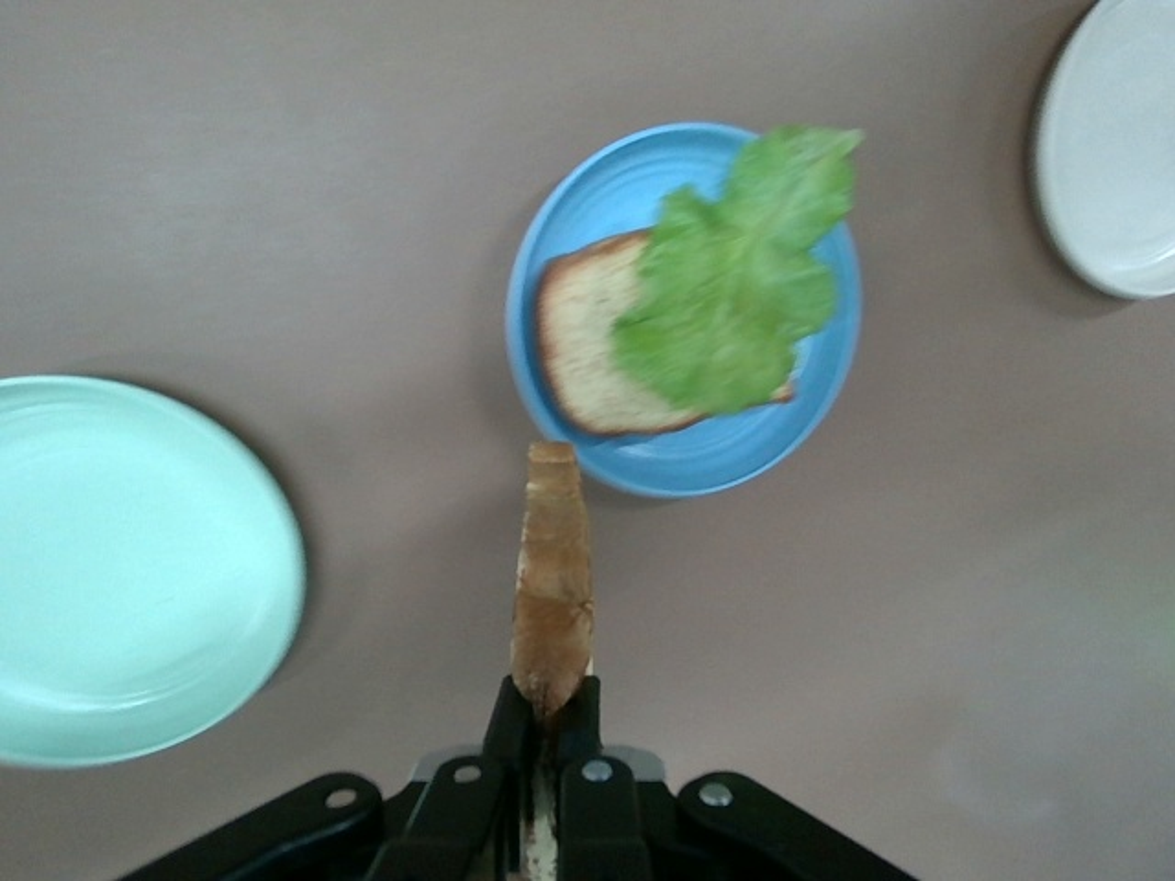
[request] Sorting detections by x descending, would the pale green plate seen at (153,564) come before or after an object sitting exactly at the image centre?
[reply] After
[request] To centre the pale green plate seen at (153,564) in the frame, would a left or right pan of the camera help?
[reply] Left
